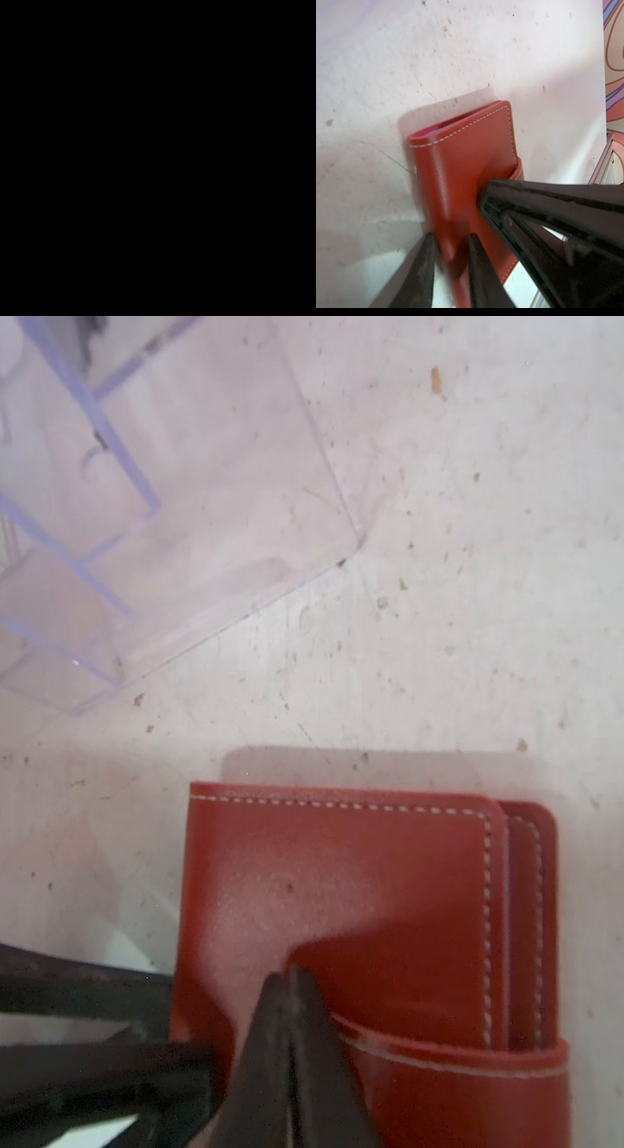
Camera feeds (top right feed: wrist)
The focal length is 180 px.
Q: lateral offset of the red card holder at pixel [465, 164] from the end effector's fingertips. Report lengths in centimetres. Count right as positive. Answer: 0.8
How far in the gripper's pointing direction does the red card holder at pixel [465, 164] lie beyond the fingertips in centimetres? Answer: 1.6
Tell me the up/down offset of the red card holder at pixel [465, 164] relative to the end effector's line of sight in the wrist image. Report lengths in centimetres. Positive means up. Answer: 3.7
